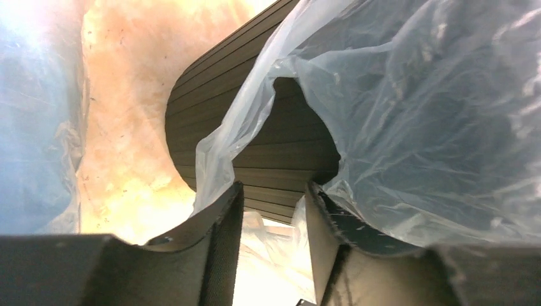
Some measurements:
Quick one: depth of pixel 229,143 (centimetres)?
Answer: 15.8 cm
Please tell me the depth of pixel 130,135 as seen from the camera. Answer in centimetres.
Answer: 25.3 cm
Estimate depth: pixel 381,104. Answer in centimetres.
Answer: 11.7 cm
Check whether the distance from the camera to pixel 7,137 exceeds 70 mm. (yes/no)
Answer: yes
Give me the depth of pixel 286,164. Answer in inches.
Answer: 6.3 in
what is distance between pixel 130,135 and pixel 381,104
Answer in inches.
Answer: 8.8 in
